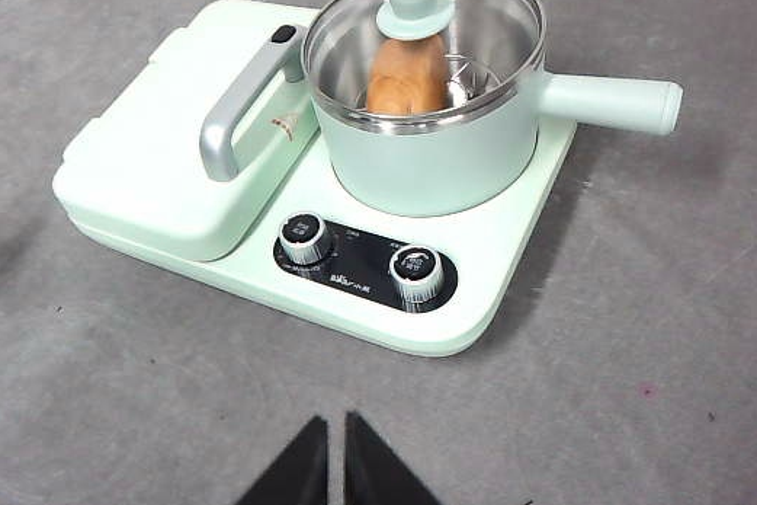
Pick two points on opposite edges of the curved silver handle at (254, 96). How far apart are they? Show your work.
Real size ≈ 13.2 cm
Endpoints: (205, 169), (302, 27)
Apparent size = sqrt((302 - 205)^2 + (169 - 27)^2) = 172 px
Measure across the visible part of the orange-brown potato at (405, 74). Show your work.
Real size ≈ 5.0 cm
Endpoints: (371, 74), (446, 74)
Apparent size = 446 - 371 = 75 px
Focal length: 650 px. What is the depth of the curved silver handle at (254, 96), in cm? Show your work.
Depth = focal length * real size / apparent size = 650 * 13.2 / 172 = 49.9 cm
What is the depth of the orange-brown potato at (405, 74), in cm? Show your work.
Depth = focal length * real size / apparent size = 650 * 5.0 / 75 = 43.3 cm
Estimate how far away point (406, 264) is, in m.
0.41
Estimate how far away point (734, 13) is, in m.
0.58
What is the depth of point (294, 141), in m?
0.50
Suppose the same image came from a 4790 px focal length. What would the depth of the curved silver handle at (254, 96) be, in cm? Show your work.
Depth = focal length * real size / apparent size = 4790 * 13.2 / 172 = 367.6 cm
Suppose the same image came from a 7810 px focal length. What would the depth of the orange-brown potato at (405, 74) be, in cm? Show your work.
Depth = focal length * real size / apparent size = 7810 * 5.0 / 75 = 520.7 cm
